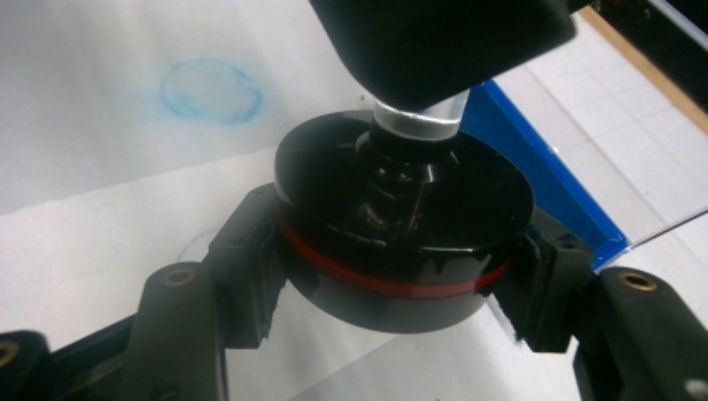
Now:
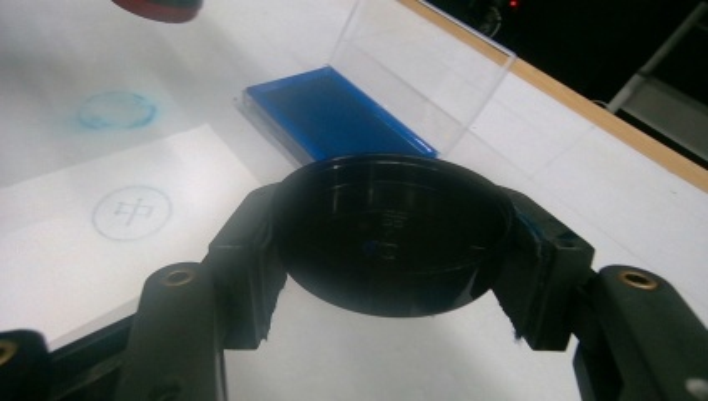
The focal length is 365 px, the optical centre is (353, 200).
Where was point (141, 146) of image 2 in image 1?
[240, 156]
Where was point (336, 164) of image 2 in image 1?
moved
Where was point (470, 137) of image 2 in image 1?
[645, 209]
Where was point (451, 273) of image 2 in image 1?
on the gripper
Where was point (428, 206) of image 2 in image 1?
moved
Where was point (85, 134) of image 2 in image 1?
[169, 123]
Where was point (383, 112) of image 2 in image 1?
[556, 161]
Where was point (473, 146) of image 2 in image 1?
[650, 223]
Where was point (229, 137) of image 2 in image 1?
hidden
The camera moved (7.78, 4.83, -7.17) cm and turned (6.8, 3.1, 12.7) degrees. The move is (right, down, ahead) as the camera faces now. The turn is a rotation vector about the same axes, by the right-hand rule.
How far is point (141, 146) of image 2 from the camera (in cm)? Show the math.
In image 1: (240, 156)
Lens distortion: small
With the camera's turn undone = (240, 156) rotated by (-6.8, -3.1, -12.7) degrees = (216, 227)
Shift in y = 227 - 146 = 81 px
Pixels from centre = 227 - 200 = 27 px
Depth = (focal length * move down - pixels from centre * move ahead) / shift = (365 * 4.83 - 27 * (-7.17)) / 81 = (1762.95 - (-193.59)) / 81 = 1956.54 / 81 = 24.2 cm
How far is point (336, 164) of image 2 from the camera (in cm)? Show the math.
In image 1: it moved, so can't triangulate
Depth by eye: about 9.3 cm
